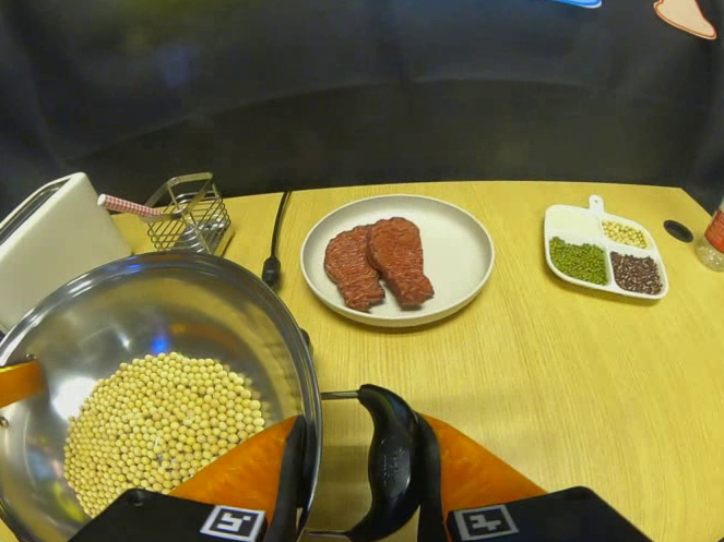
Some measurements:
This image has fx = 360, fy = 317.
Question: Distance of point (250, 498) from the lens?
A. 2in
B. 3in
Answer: B

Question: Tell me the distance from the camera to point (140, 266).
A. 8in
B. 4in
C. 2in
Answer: A

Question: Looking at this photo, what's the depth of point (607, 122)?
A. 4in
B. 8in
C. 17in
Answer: C

